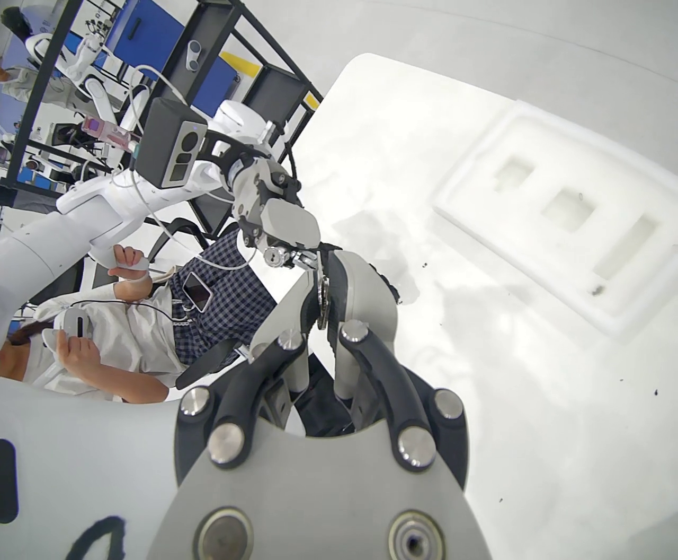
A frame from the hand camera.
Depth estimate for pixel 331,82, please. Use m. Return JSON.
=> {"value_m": 1.432}
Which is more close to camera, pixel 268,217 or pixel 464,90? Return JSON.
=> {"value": "pixel 268,217"}
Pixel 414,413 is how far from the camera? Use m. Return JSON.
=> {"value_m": 0.063}
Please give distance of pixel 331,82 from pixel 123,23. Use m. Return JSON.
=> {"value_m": 1.334}
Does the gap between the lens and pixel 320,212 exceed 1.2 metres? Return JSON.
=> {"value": false}
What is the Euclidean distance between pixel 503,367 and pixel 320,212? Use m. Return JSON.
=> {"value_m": 0.464}
